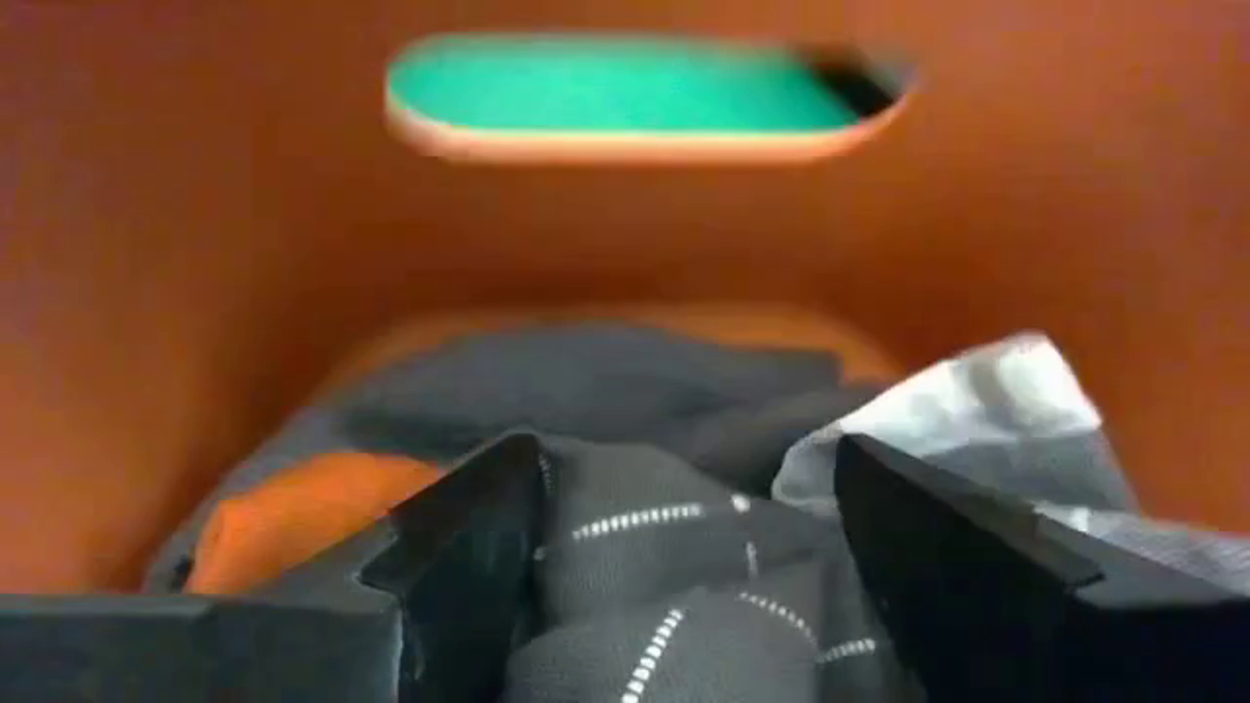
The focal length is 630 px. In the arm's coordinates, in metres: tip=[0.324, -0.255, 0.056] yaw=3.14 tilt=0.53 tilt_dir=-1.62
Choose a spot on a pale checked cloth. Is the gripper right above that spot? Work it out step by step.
Pale checked cloth: pixel (975, 418)
Where the gripper would land: (693, 462)
Offset right in the image ≈ 0.047 m
Offset up in the image ≈ 0.007 m
Image right, in the arm's axes = (cos(yaw), sin(yaw)) = (cos(3.14), sin(3.14)) = (-1.000, 0.002)
Image up, in the arm's axes = (-sin(yaw), cos(yaw)) = (-0.002, -1.000)
Move = offset right × image right + offset up × image up = 0.047 × (-1.000, 0.002) + 0.007 × (-0.002, -1.000) = (-0.047, -0.007) m
Target = tip + move = (0.324, -0.255) + (-0.047, -0.007) = (0.277, -0.262) m
Length of the move = √((-0.047)² + (-0.007)²) = 0.048 m
Lined up (within 0.02 m)? 0.048 ≥ 0.02, so no
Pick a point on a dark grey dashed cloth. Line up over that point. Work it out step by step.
Dark grey dashed cloth: pixel (663, 567)
Where the gripper would land: (693, 462)
Offset right in the image ≈ -0.007 m
Offset up in the image ≈ -0.014 m
Image right, in the arm's axes = (cos(yaw), sin(yaw)) = (cos(3.14), sin(3.14)) = (-1.000, 0.002)
Image up, in the arm's axes = (-sin(yaw), cos(yaw)) = (-0.002, -1.000)
Move = offset right × image right + offset up × image up = -0.007 × (-1.000, 0.002) + (-0.014) × (-0.002, -1.000) = (0.007, 0.014) m
Target = tip + move = (0.324, -0.255) + (0.007, 0.014) = (0.331, -0.241) m
Length of the move = √(0.007² + 0.014²) = 0.016 m
Lined up already (within 0.02 m)? 0.016 < 0.02, so yes
